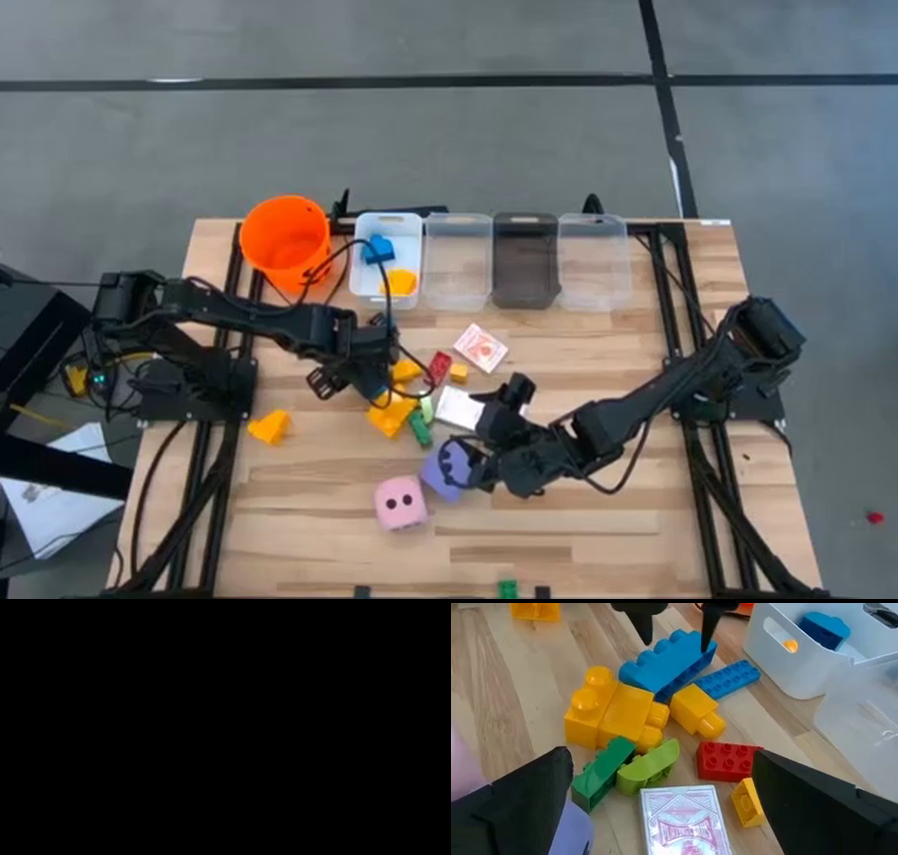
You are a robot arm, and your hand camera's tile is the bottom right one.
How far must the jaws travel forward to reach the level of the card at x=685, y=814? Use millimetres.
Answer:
around 104 millimetres
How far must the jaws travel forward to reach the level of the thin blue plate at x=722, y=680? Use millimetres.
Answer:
around 260 millimetres
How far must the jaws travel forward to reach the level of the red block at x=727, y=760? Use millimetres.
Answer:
around 152 millimetres
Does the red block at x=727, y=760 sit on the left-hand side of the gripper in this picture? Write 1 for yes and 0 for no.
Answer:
0
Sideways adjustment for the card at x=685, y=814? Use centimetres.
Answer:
right: 3.1 centimetres
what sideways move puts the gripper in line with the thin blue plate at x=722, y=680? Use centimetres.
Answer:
right: 9.6 centimetres
